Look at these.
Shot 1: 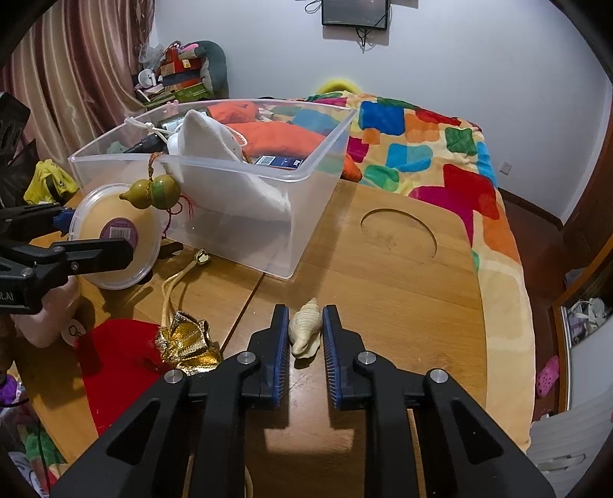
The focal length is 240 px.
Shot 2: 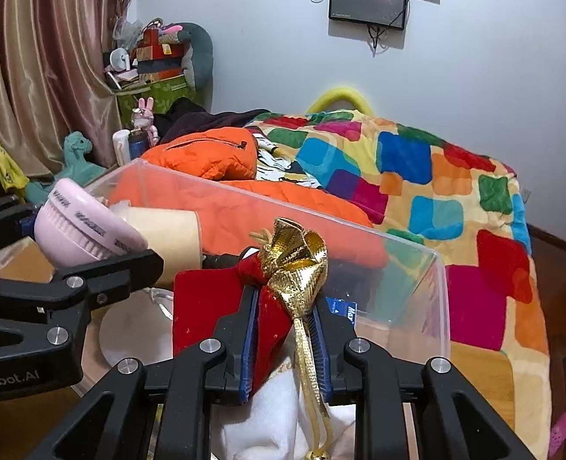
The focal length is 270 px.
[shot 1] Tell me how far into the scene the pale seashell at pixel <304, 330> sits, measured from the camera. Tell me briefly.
11.2 cm or so.
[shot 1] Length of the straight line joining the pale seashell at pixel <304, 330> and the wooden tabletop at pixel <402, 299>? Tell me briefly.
It's about 7.1 cm.
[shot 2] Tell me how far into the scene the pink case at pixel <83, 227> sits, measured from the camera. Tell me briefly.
9.5 cm from the camera.
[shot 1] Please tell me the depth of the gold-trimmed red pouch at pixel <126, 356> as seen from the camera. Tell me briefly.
8.2 cm, roughly.
